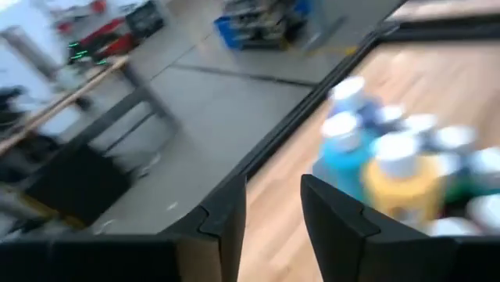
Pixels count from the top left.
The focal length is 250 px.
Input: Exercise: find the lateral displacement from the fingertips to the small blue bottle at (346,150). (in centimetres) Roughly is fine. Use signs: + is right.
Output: +7
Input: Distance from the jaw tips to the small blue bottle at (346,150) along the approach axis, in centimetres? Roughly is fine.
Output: 10
